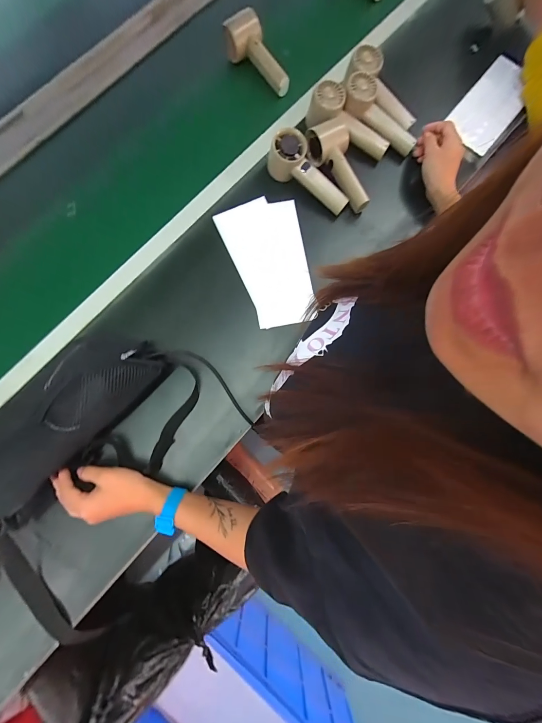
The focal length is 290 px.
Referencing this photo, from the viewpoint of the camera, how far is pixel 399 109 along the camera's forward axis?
543 mm

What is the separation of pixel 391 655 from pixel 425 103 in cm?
86.4

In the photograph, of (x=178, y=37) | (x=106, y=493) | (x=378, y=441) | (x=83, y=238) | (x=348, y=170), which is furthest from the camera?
(x=83, y=238)

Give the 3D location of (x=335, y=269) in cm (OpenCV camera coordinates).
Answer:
(6.8, -9.7, 30.4)

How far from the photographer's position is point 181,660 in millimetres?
504

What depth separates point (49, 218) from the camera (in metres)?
0.70

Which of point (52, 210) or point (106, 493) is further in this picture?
point (52, 210)

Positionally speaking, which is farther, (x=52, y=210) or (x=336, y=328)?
(x=52, y=210)

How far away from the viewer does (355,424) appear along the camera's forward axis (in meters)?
0.21

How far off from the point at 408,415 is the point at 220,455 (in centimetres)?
33.9

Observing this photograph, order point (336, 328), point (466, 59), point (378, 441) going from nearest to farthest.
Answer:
point (378, 441) → point (336, 328) → point (466, 59)

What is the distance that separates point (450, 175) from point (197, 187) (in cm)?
65.1

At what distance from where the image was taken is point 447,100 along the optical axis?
0.63 metres

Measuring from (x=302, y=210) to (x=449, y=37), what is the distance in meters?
0.51

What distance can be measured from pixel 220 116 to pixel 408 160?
43.6 cm

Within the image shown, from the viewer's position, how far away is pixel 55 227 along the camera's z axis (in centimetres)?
72.4

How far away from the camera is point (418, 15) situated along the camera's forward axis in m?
0.56

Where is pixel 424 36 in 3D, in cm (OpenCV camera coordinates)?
(30.2, -64.1, 57.4)

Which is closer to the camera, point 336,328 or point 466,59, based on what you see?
point 336,328

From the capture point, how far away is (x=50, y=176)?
25.06 inches

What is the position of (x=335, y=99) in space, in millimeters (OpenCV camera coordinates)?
(108, -437, 485)

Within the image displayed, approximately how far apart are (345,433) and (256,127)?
0.78 m

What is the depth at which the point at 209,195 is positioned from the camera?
51.8 centimetres
